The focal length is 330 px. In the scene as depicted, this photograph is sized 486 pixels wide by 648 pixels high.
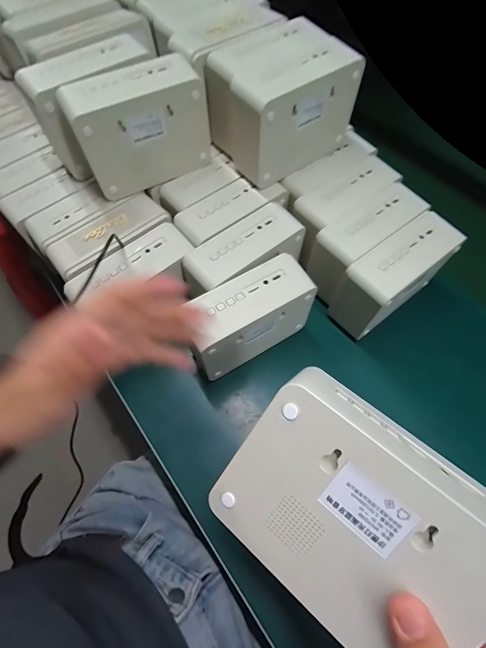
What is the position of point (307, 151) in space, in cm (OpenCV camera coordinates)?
(7.8, -20.7, 39.4)

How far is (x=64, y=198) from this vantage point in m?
0.395

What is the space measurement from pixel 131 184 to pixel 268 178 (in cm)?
16.0

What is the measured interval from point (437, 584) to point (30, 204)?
496 millimetres

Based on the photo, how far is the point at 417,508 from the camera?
0.157 metres

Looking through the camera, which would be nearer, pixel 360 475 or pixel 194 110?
pixel 360 475

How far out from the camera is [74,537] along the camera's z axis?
1.241 feet

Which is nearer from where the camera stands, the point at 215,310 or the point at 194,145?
the point at 215,310

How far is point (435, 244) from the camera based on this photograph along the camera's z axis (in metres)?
0.351

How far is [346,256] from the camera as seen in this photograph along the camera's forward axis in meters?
0.349

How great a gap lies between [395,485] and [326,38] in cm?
42.3

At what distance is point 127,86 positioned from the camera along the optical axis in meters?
0.315

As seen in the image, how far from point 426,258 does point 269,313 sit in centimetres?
17.8

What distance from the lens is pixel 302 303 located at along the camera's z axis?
0.348 metres

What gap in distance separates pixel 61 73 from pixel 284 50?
227 mm

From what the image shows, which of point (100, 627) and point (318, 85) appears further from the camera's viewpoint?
point (318, 85)

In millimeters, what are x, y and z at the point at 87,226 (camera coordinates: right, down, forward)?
(-179, -111, 376)

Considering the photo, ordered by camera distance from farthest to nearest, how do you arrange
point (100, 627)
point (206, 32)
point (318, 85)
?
point (206, 32), point (318, 85), point (100, 627)

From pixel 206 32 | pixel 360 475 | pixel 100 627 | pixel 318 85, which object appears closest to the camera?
pixel 360 475

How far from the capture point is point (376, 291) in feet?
1.091

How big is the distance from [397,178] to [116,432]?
1.033 meters

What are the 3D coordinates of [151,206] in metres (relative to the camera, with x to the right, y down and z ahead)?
(-0.108, -0.139, 0.387)

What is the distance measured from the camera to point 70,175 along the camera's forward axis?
40.6 cm
